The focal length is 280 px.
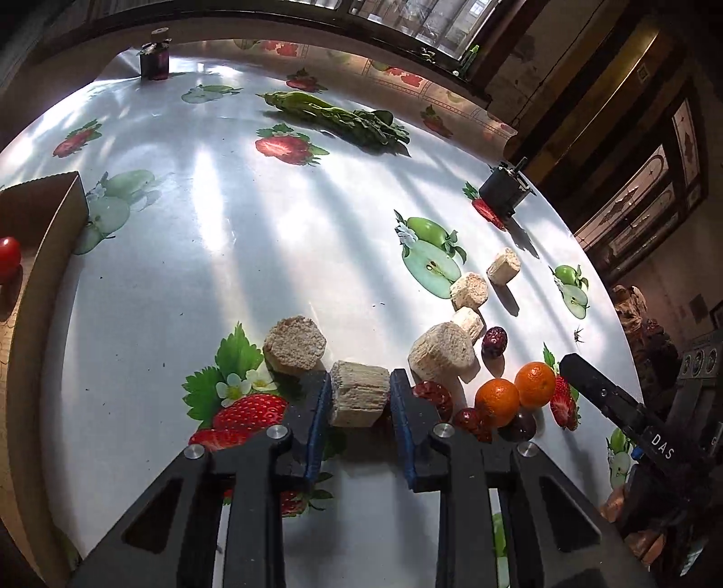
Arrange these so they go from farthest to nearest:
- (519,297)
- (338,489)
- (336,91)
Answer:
(336,91) > (519,297) > (338,489)

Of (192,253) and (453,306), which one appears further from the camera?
(453,306)

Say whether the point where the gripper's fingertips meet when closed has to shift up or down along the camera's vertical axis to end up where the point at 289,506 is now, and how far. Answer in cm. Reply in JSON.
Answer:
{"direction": "down", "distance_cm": 5.5}

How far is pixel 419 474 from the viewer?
0.06 m

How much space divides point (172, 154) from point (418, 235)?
0.23 metres

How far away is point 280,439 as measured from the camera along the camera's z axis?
73mm

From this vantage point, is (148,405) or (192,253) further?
(192,253)

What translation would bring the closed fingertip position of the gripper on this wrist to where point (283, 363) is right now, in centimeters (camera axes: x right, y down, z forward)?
(-3.4, -0.9, -1.3)

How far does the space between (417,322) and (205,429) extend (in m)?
0.14

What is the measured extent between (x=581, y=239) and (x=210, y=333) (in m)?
2.99

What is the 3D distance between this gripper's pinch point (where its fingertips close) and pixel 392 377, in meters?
0.02

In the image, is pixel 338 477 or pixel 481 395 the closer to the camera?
pixel 338 477

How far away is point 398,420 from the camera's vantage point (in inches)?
3.57

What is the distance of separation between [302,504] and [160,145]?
11.51 inches

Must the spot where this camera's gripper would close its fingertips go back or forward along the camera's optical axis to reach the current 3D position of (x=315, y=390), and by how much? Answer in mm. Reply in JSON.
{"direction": "back", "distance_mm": 28}

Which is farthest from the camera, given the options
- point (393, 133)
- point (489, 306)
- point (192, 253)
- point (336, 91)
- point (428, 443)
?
point (336, 91)

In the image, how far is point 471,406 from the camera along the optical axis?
0.16 meters

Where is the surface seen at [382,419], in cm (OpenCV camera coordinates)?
(1.1, 5.7, 12.9)

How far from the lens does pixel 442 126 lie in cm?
45.6

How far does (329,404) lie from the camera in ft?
0.35

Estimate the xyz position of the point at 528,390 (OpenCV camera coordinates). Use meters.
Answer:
(0.119, 0.061, 0.165)

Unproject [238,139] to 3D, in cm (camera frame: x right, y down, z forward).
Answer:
(-11.6, -15.8, 21.2)

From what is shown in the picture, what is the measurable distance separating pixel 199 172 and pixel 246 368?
0.16 metres

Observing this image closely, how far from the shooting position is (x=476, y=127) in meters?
0.47

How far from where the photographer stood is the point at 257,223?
170mm

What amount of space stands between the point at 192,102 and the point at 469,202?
378 mm

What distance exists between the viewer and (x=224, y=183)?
17.7cm
